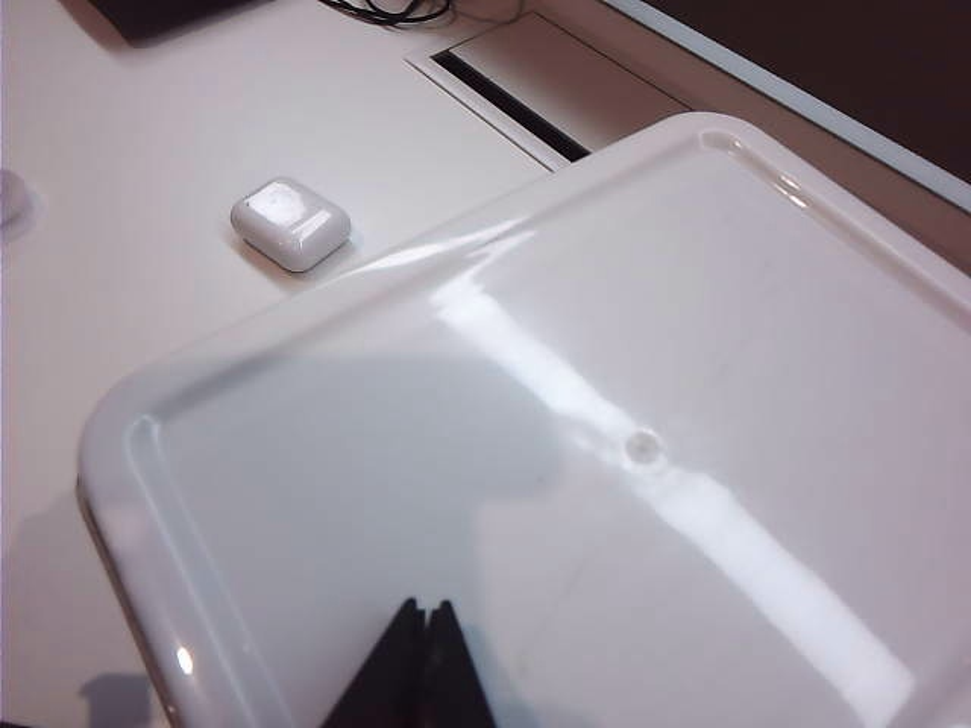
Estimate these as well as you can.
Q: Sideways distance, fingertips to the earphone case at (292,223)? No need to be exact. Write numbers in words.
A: Left ten centimetres.
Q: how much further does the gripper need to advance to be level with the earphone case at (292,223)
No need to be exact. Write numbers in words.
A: Twenty-seven centimetres.
